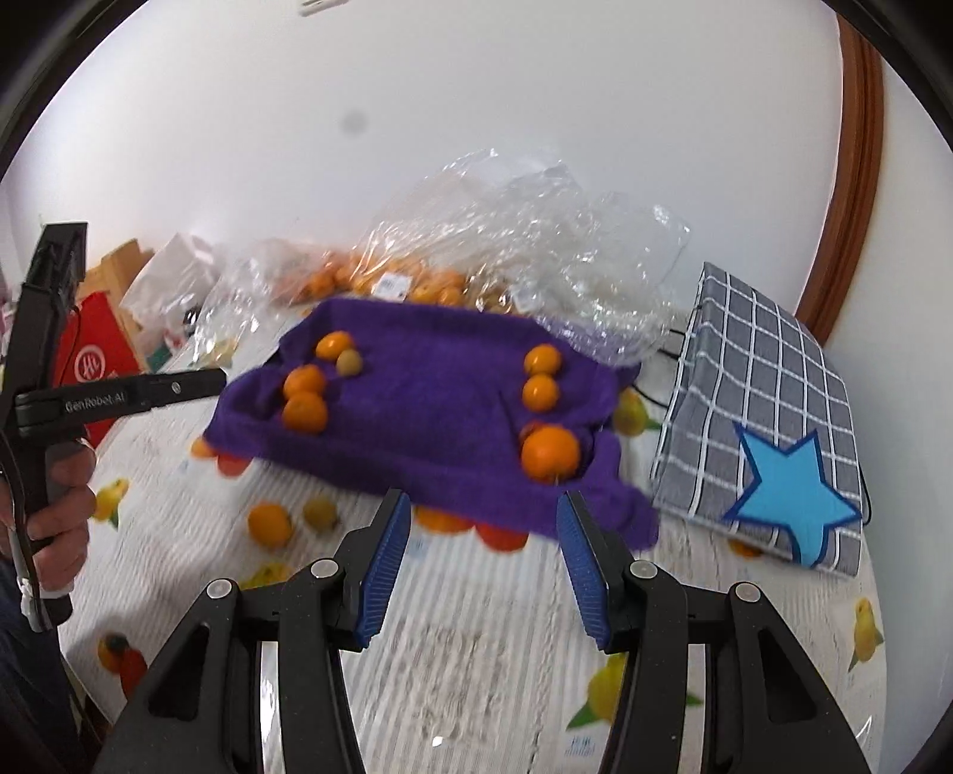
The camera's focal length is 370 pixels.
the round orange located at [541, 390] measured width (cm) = 3.2
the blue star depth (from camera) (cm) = 22.6
